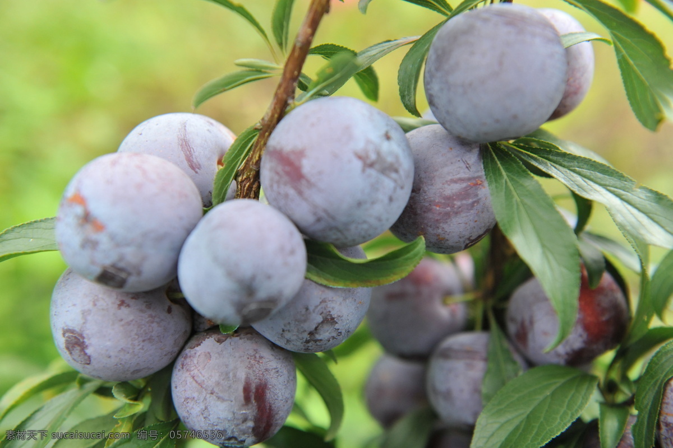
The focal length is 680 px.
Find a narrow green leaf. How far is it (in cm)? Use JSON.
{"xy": [535, 233], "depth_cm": 20.0}
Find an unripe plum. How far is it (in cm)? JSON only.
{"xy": [337, 171], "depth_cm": 18.9}
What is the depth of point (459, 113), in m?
0.204
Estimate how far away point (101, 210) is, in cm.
18.3
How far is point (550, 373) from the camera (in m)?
0.256
